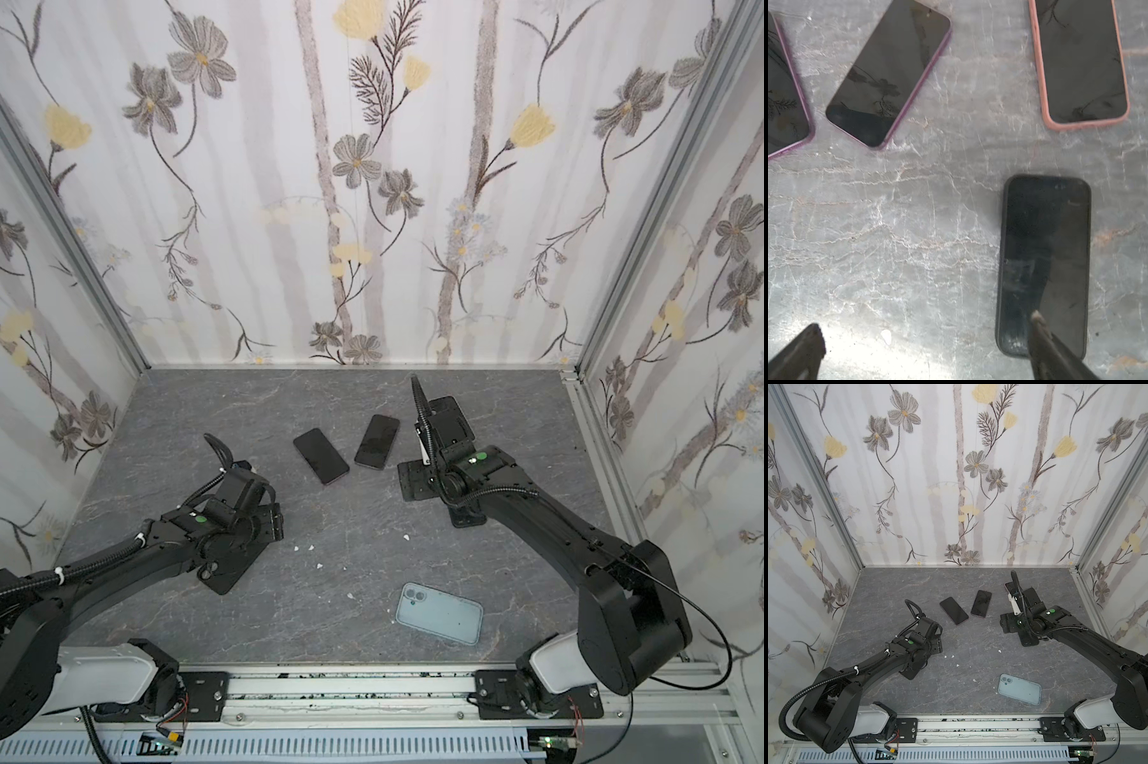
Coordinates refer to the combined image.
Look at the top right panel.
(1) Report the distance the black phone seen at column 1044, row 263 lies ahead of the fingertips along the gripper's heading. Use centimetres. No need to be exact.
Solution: About 10cm along the axis.
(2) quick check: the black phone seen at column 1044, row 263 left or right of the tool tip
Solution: Going by the photo, right.
